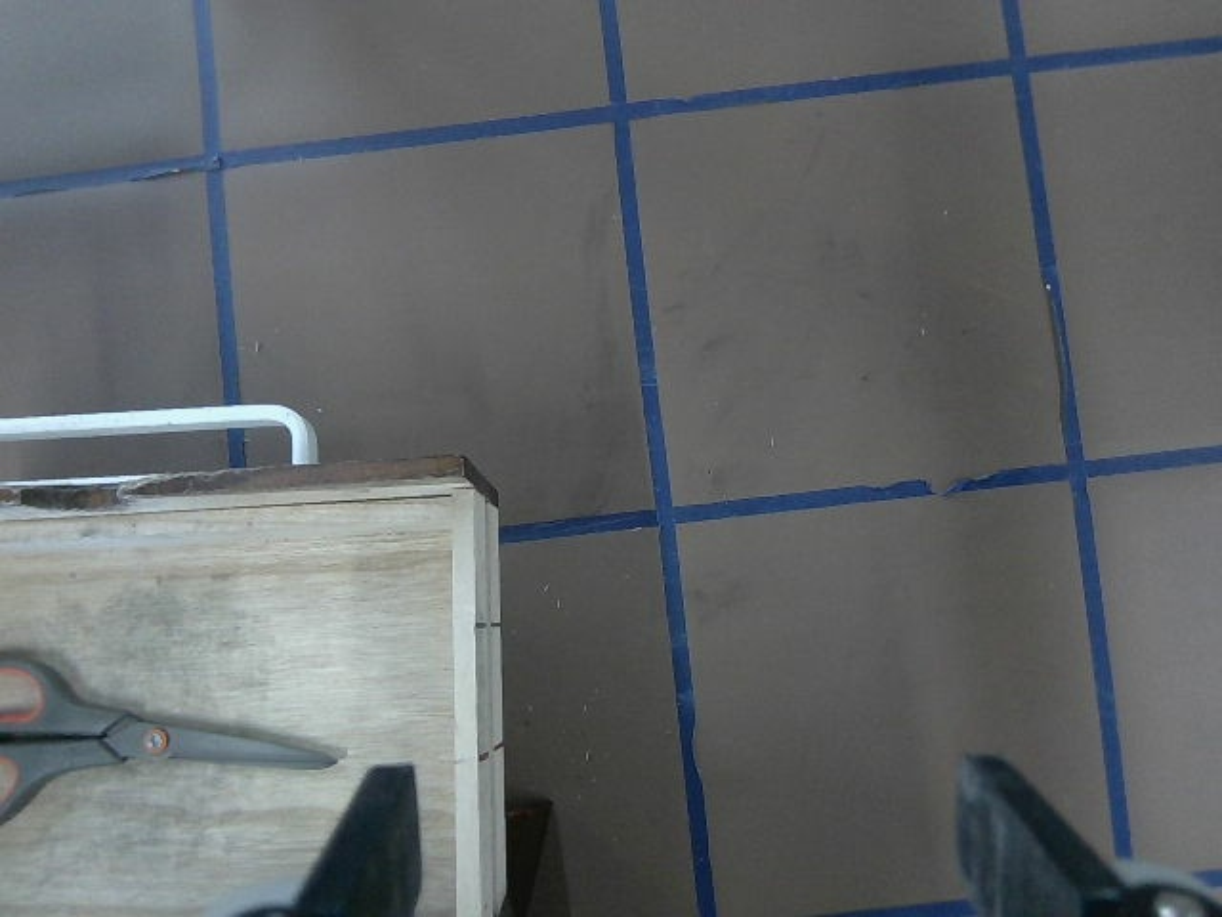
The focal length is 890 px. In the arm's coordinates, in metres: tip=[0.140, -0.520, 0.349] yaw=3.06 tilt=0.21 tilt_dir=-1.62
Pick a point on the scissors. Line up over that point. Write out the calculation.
Scissors: pixel (52, 734)
Spot straight below the gripper: (649, 627)
Gap right in the picture ~ -0.268 m
Gap up in the picture ~ -0.032 m
Picture right, in the arm's axes = (cos(yaw), sin(yaw)) = (cos(3.06), sin(3.06)) = (-0.997, 0.082)
Picture up, in the arm's axes = (-sin(yaw), cos(yaw)) = (-0.082, -0.997)
Move = gap right * picture right + gap up * picture up = -0.268 * (-0.997, 0.082) + (-0.032) * (-0.082, -0.997) = (0.270, 0.010) m
Target = tip + move = (0.140, -0.520) + (0.270, 0.010) = (0.410, -0.510) m
Distance to move = sqrt(0.270**2 + 0.010**2) = 0.270 m
Lined up before the move (within 0.02 m)? 0.270 >= 0.02, so no
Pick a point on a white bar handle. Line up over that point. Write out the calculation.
White bar handle: pixel (231, 415)
Spot straight below the gripper: (649, 627)
Gap right in the picture ~ -0.181 m
Gap up in the picture ~ 0.106 m
Picture right, in the arm's axes = (cos(yaw), sin(yaw)) = (cos(3.06), sin(3.06)) = (-0.997, 0.082)
Picture up, in the arm's axes = (-sin(yaw), cos(yaw)) = (-0.082, -0.997)
Move = gap right * picture right + gap up * picture up = -0.181 * (-0.997, 0.082) + 0.106 * (-0.082, -0.997) = (0.172, -0.121) m
Target = tip + move = (0.140, -0.520) + (0.172, -0.121) = (0.312, -0.641) m
Distance to move = sqrt(0.172**2 + (-0.121)**2) = 0.210 m
Lined up before the move (within 0.02 m)? 0.210 >= 0.02, so no
